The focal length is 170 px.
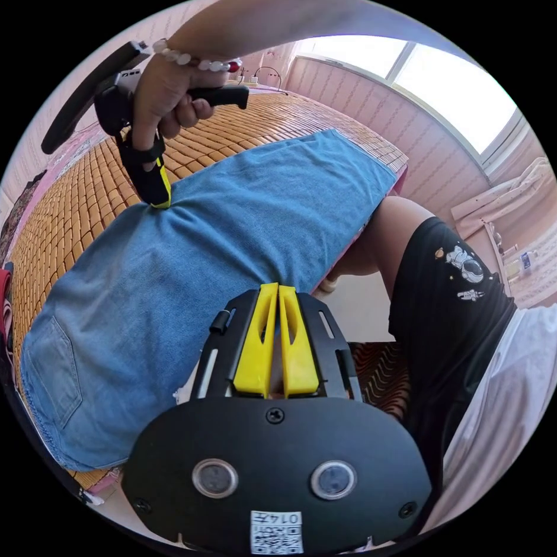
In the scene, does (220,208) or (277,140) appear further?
(277,140)

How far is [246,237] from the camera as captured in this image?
221 mm

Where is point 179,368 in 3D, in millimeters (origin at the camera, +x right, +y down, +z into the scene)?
(-111, 98, 149)

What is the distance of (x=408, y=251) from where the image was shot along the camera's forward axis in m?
0.27

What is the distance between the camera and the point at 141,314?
15.7 cm

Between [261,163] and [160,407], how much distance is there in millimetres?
428

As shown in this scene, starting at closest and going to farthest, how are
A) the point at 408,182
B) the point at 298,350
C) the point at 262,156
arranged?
the point at 298,350 < the point at 262,156 < the point at 408,182

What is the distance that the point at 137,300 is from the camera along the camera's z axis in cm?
16.2

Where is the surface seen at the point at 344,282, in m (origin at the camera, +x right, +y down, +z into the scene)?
(0.423, 0.026, 1.017)

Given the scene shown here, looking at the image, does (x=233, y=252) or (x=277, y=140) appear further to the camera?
(x=277, y=140)

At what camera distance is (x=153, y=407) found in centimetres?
12.2

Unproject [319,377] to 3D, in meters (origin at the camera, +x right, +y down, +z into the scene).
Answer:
(0.018, 0.042, 0.062)

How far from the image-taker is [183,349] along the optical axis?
157mm

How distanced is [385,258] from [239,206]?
327mm

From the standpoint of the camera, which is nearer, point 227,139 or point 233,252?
point 233,252

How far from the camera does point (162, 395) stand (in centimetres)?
13.2

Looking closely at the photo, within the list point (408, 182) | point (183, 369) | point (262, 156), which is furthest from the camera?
point (408, 182)

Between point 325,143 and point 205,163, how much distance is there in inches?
14.04

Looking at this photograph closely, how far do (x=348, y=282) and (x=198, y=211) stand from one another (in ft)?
3.26

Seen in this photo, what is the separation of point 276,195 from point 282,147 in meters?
0.20

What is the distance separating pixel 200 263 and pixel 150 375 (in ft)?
0.49

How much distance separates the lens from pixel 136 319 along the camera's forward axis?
0.15 meters

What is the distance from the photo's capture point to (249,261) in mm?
211
